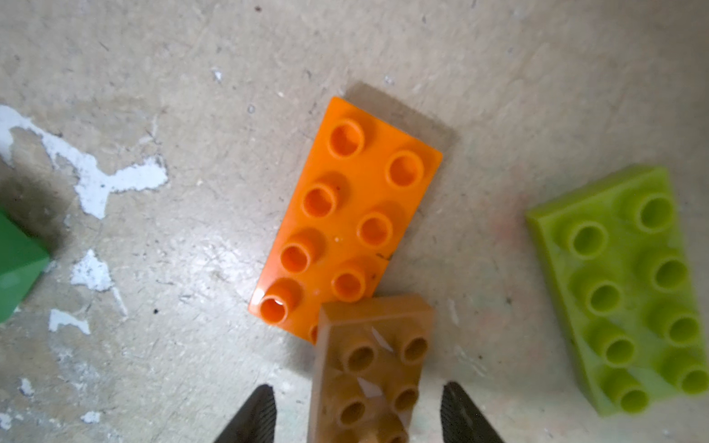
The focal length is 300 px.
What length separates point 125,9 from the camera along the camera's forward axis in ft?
0.279

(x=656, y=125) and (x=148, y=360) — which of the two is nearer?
(x=656, y=125)

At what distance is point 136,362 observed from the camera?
111 millimetres

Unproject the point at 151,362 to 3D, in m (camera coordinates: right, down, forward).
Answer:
(-0.074, 0.048, 0.111)

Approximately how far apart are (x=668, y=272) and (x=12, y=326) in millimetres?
211

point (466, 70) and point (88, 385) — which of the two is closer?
point (466, 70)

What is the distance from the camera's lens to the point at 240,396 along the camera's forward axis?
0.366ft

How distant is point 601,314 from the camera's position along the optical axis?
0.080 metres

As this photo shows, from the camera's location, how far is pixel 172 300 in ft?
0.343

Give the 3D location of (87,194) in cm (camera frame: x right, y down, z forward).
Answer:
(-8.5, -0.8, 9.8)

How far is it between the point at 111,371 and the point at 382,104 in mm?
132

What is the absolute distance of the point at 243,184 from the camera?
0.094 m

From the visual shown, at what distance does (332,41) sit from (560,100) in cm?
6.3

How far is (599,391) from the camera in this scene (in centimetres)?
9.0

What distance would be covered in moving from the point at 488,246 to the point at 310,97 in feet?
0.216

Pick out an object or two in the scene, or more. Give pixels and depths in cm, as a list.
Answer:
- tan-brown rectangular studded plastic brick [369,381]: 8.4 cm

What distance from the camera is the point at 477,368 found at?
0.333ft
